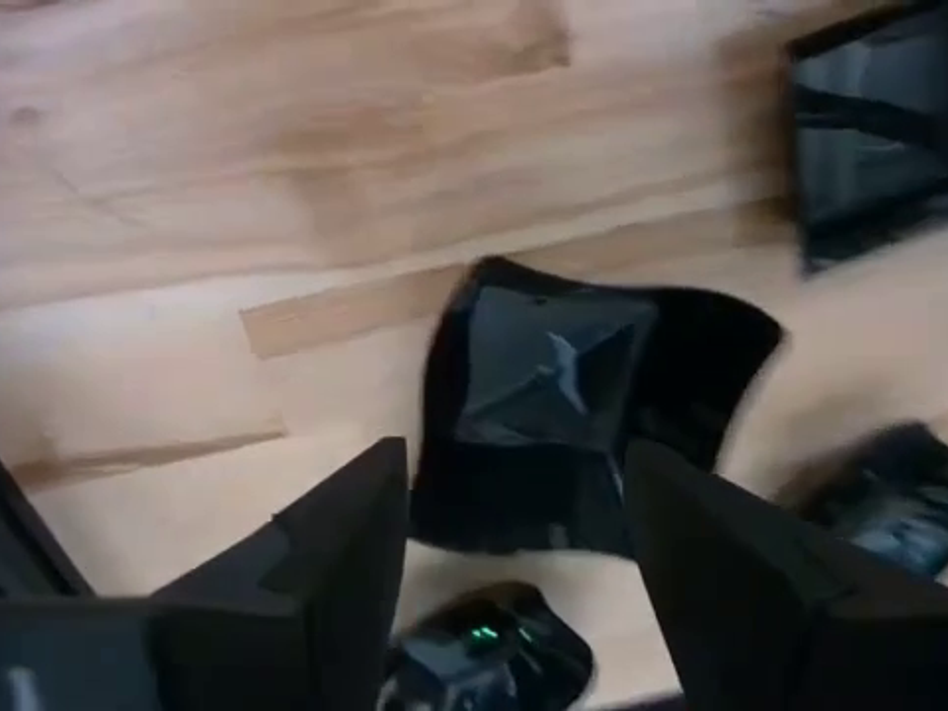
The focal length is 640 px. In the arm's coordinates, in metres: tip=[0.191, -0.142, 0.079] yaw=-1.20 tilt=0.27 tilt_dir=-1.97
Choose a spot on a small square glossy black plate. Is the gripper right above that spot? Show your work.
Small square glossy black plate: at (909, 78)
Going straight down, the gripper lands at: (464, 322)
Gap right in the picture ≈ 0.113 m
Gap up in the picture ≈ 0.051 m
Picture right, in the arm's axes = (cos(yaw), sin(yaw)) = (cos(-1.20), sin(-1.20)) = (0.362, -0.932)
Picture up, in the arm's axes = (-sin(yaw), cos(yaw)) = (0.932, 0.362)
Move = gap right × picture right + gap up × picture up = 0.113 × (0.362, -0.932) + 0.051 × (0.932, 0.362) = (0.088, -0.087) m
Goal = tip + move = (0.191, -0.142) + (0.088, -0.087) = (0.279, -0.229) m
Length of the move = √(0.088² + (-0.087)²) = 0.124 m
Lined up (within 0.02 m)? 0.124 ≥ 0.02, so no
